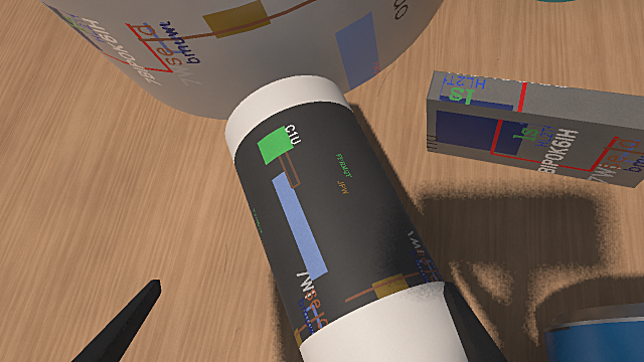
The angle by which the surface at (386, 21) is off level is 86 degrees.
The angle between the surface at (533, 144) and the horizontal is 90 degrees.
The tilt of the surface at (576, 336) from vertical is 28 degrees.
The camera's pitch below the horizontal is 63 degrees.
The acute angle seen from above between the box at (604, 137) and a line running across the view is 18 degrees.
